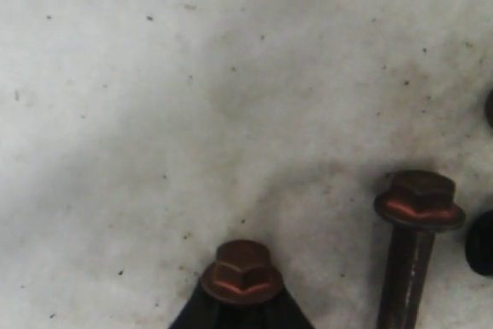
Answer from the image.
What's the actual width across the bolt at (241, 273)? roughly 0.017 m
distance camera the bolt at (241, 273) roughly 0.100 m
